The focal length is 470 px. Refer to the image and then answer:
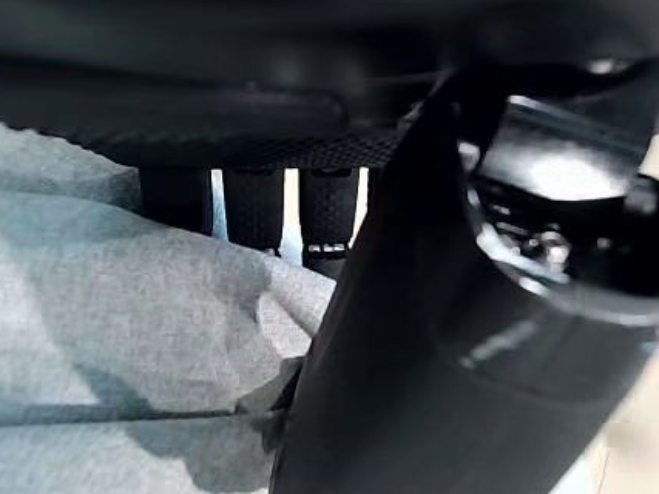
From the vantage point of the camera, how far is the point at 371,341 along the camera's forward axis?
0.222 ft

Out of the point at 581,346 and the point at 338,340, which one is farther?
the point at 338,340

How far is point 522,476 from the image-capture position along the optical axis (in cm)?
6.6

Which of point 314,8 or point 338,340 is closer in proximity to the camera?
point 314,8

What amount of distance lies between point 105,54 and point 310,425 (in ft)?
0.212

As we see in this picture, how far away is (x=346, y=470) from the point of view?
7.6 centimetres

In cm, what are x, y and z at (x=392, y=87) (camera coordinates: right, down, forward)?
(0.8, -2.1, 6.0)

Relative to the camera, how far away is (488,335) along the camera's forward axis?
0.186ft

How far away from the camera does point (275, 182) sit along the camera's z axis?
0.103m

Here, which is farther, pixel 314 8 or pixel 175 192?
pixel 175 192

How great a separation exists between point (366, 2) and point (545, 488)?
0.227ft

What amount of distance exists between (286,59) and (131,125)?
2.8cm

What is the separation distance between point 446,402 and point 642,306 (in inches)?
1.00

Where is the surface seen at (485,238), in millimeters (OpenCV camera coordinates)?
(18, -1, 54)

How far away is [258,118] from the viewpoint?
6.7 centimetres

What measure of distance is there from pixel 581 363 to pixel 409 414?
23mm

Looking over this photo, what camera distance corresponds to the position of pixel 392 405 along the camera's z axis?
0.221 feet

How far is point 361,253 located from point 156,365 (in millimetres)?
48

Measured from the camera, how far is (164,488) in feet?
0.290

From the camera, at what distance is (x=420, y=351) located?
0.062 metres

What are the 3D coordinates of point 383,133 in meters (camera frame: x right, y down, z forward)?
(0.009, -0.020, 0.081)
